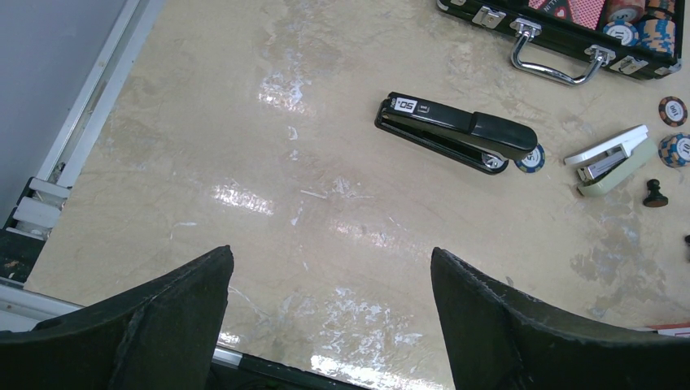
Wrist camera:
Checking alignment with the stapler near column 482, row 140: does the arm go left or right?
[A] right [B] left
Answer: A
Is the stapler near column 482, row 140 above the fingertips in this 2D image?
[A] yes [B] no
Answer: A
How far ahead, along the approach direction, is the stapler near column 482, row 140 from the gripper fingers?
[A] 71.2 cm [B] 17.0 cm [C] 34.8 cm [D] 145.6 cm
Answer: B
